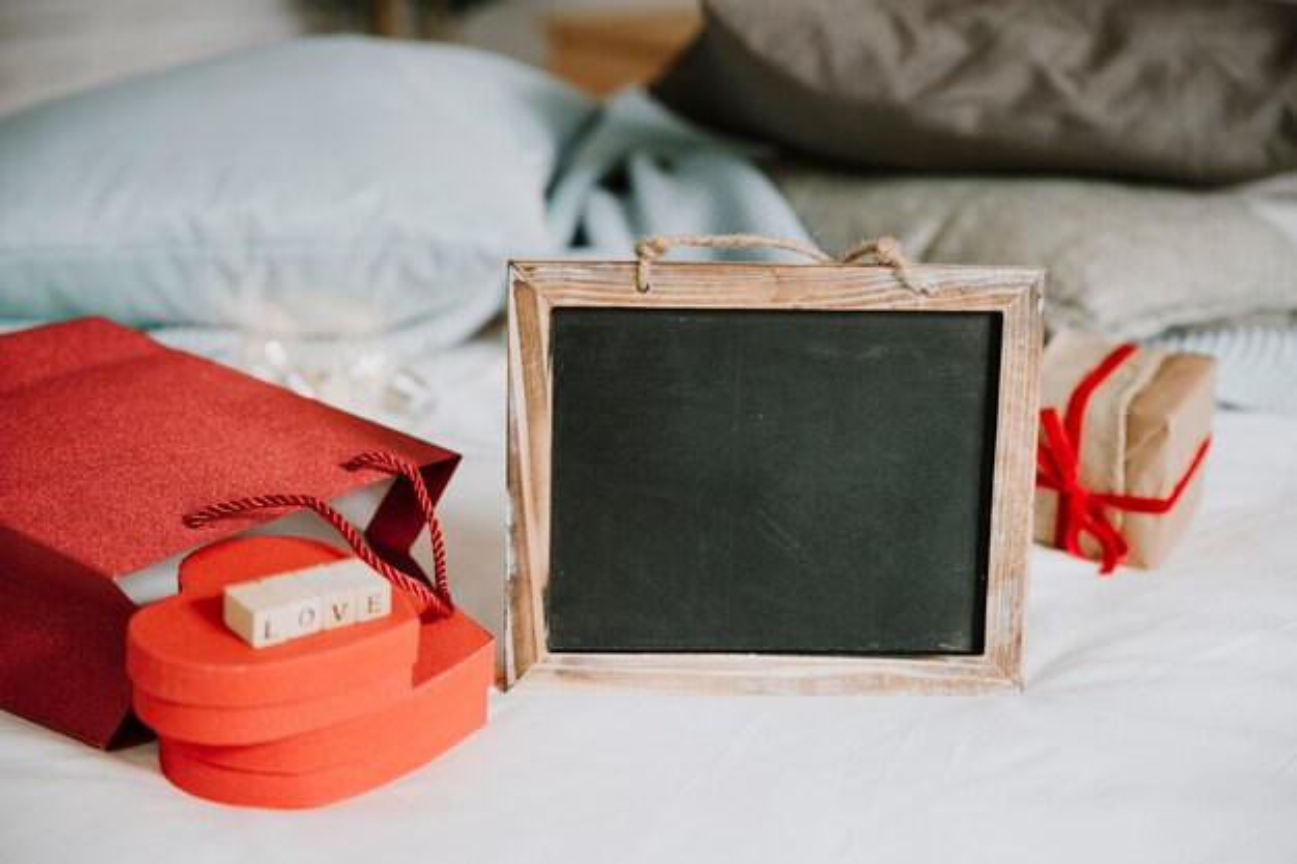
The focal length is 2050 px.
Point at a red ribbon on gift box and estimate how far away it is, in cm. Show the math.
Location: (1080, 496)
Edges: (1082, 380), (1105, 574)
Size in pixels = √((1105 − 1082)² + (574 − 380)²) = 195 px
Actual size ≈ 10.1 cm
Depth = focal length × actual size ÷ size in pixels = 2050 × 10.1 ÷ 195 = 106.2 cm
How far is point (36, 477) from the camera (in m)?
0.897
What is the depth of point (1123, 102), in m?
1.395
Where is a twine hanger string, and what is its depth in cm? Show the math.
Location: (757, 241)
Edges: (635, 247), (908, 260)
Size in pixels = √((908 − 635)² + (260 − 247)²) = 273 px
Actual size ≈ 12.0 cm
Depth = focal length × actual size ÷ size in pixels = 2050 × 12.0 ÷ 273 = 90.1 cm
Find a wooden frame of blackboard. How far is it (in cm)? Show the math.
Location: (769, 295)
Edges: (508, 465), (1034, 473)
Size in pixels = √((1034 − 508)² + (473 − 465)²) = 526 px
Actual size ≈ 23.2 cm
Depth = focal length × actual size ÷ size in pixels = 2050 × 23.2 ÷ 526 = 90.4 cm
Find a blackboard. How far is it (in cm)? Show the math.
Location: (771, 475)
Edges: (510, 475), (1032, 475)
Size in pixels = 1032 − 510 = 522 px
Actual size ≈ 23.3 cm
Depth = focal length × actual size ÷ size in pixels = 2050 × 23.3 ÷ 522 = 91.5 cm
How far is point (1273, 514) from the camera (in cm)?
112.3
